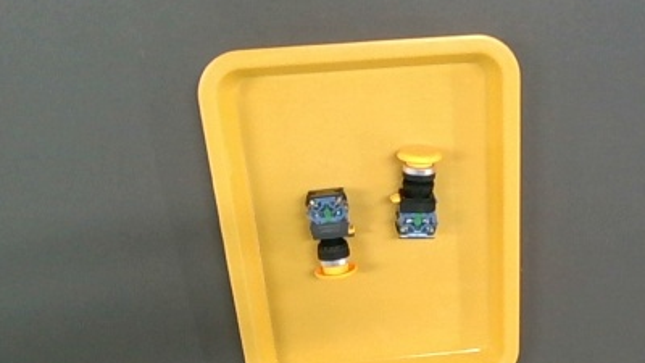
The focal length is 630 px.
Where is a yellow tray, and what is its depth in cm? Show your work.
Position in the image: (300, 120)
Edge pixels: (221, 230), (518, 208)
Span in pixels = √((518 − 221)² + (230 − 208)²) = 298 px
Actual span ≈ 26.7 cm
Depth = focal length × actual span ÷ span in pixels = 630 × 26.7 ÷ 298 = 56.4 cm
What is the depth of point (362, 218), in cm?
58.3
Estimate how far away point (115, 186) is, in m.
0.554
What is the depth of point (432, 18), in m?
0.525
